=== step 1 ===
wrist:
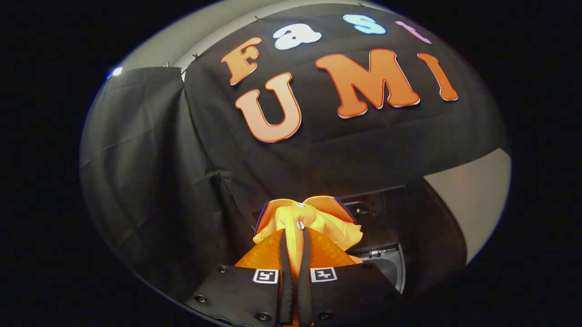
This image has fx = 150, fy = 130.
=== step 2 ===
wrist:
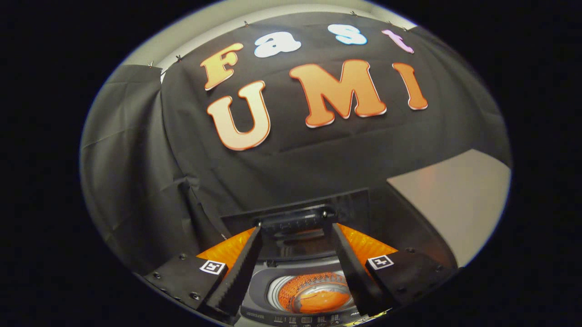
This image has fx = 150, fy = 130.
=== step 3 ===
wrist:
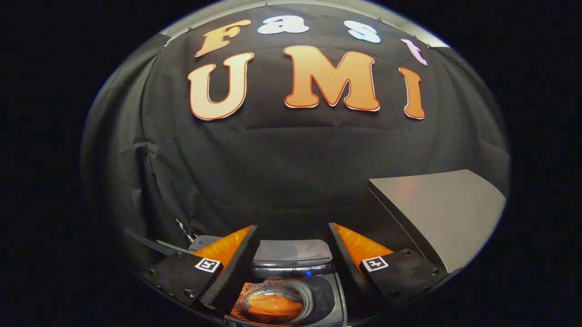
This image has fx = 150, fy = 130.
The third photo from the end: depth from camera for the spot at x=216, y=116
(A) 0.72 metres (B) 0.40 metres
A
